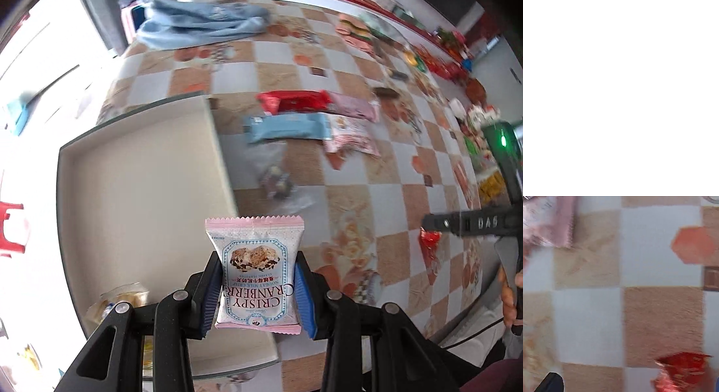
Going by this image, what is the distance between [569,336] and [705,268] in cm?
11.8

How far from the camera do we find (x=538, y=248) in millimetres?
161

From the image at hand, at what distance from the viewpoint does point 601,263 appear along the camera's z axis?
14.7 cm

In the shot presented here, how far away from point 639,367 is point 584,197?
14.7 centimetres

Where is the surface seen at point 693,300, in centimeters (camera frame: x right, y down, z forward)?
(5.1, 0.4, 13.3)

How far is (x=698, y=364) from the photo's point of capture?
13.1cm

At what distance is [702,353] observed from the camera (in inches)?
5.14

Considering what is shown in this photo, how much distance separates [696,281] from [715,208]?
0.06 m

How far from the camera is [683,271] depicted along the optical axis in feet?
0.44

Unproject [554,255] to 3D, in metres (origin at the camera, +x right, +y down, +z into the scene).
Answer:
(-0.056, -0.033, 0.157)

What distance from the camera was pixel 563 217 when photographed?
154 mm

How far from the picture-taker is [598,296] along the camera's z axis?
0.15 m

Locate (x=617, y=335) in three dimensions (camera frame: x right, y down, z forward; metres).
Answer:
(-0.003, 0.031, 0.145)

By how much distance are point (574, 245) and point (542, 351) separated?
96mm

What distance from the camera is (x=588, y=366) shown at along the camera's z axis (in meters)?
0.15

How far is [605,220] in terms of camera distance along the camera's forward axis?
5.77 inches

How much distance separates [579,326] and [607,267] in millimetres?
52

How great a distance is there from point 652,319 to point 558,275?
8.4 cm
